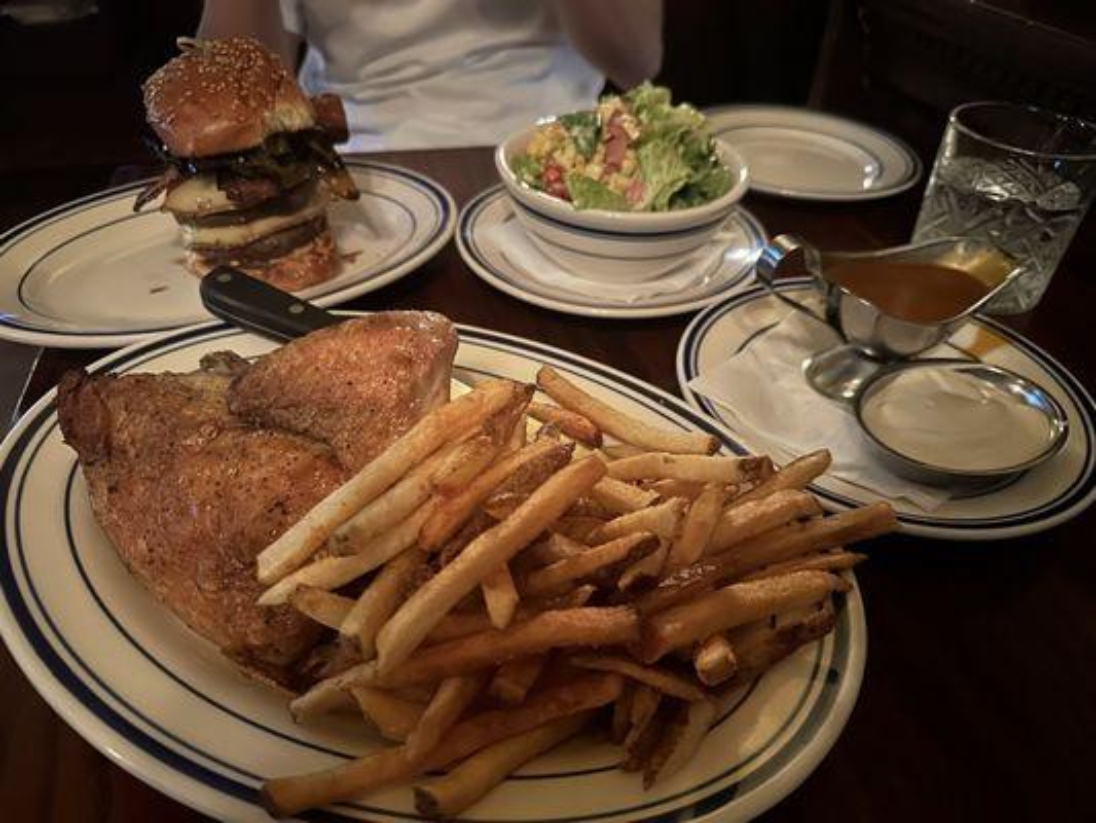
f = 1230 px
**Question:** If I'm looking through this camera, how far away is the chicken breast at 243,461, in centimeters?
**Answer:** Its depth is about 40.5 cm.

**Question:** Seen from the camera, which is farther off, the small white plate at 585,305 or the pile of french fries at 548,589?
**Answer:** That would be the small white plate.

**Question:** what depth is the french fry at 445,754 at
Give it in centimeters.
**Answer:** Somewhere near 35.4 cm.

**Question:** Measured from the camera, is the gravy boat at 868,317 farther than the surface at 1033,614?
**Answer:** yes

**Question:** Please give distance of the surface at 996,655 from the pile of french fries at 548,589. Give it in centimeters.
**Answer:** It comes to 16.5 cm.

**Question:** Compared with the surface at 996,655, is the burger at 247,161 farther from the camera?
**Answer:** yes

